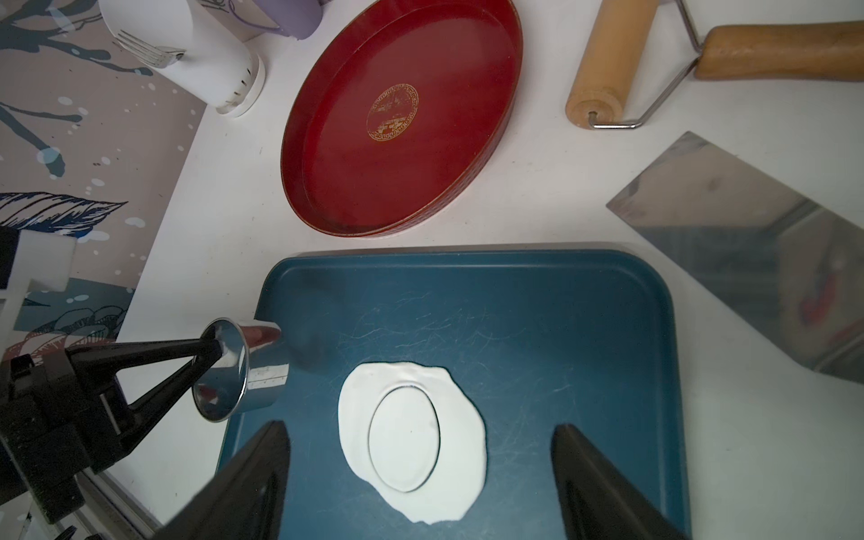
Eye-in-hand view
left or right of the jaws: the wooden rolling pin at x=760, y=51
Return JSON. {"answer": "right"}
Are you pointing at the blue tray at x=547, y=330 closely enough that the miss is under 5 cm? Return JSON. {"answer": false}
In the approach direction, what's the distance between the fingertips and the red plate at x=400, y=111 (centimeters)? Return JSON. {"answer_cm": 31.7}
